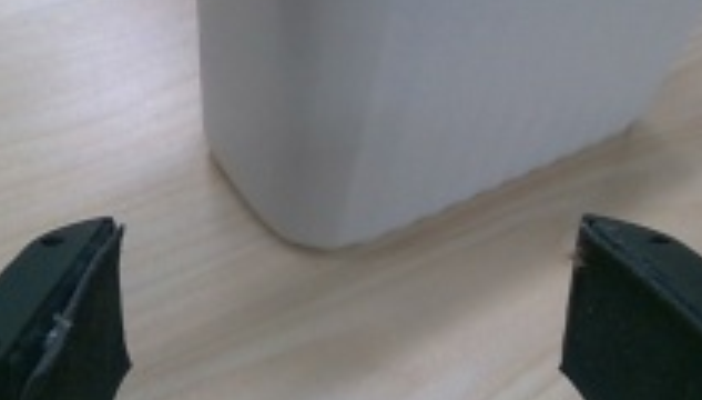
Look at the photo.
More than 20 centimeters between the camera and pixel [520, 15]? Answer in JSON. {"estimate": false}
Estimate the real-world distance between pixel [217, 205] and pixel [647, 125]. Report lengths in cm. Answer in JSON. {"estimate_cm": 15.2}
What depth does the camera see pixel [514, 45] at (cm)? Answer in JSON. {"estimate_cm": 17.0}
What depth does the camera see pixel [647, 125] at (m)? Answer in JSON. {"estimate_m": 0.260}
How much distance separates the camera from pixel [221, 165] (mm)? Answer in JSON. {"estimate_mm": 210}
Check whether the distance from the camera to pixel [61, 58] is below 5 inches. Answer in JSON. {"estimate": false}
